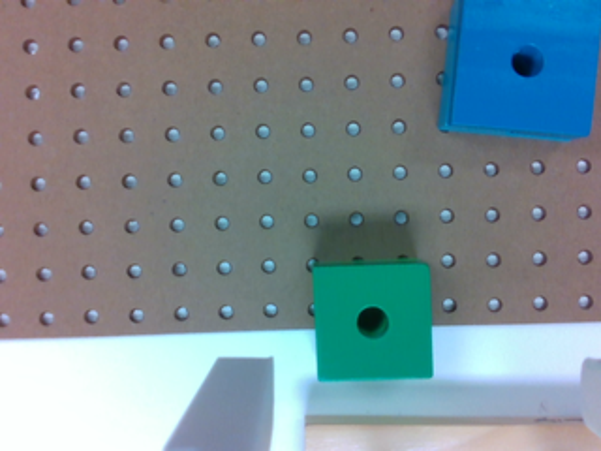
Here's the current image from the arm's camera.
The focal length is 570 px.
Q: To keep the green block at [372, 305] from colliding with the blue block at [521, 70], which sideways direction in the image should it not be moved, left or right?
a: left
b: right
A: b
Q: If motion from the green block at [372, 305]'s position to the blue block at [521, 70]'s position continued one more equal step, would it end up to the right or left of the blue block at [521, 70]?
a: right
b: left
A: a
